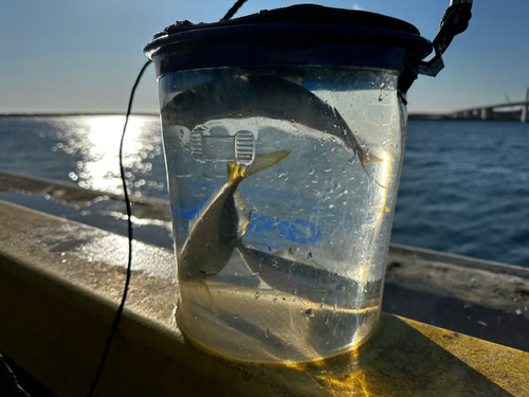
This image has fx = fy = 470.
How long would a straight line from the small silver fish @ <261, 105> to the bucket lid @ <294, 40> be? Measure in m. Roughly is fine. Leave out the unit.
0.05
Looking at this picture, how long is the bucket lid? Measure in m. Roughly is fine. Leave out the unit.
0.18
Please work out how wide the transparent plastic bucket is. Measure in m. Roughly is fine. Leave out the unit.
0.22
